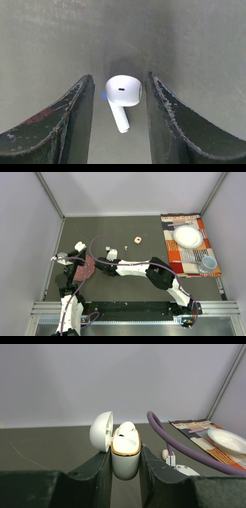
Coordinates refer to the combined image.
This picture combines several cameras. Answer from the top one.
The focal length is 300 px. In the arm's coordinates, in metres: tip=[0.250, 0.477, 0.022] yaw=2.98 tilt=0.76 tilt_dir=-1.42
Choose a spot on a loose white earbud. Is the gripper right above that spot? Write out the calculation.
Loose white earbud: pixel (122, 99)
Going straight down, the gripper lands at: (120, 82)
Offset right in the image: about 0.001 m
Offset up in the image: about -0.008 m
Image right, in the arm's axes = (cos(yaw), sin(yaw)) = (cos(2.98), sin(2.98)) = (-0.987, 0.161)
Image up, in the arm's axes = (-sin(yaw), cos(yaw)) = (-0.161, -0.987)
Move = offset right * image right + offset up * image up = 0.001 * (-0.987, 0.161) + (-0.008) * (-0.161, -0.987) = (0.000, 0.008) m
Target = tip + move = (0.250, 0.477) + (0.000, 0.008) = (0.250, 0.485) m
Length of the move = sqrt(0.000^2 + 0.008^2) = 0.008 m
Lined up (within 0.02 m)? 0.008 < 0.02, so yes
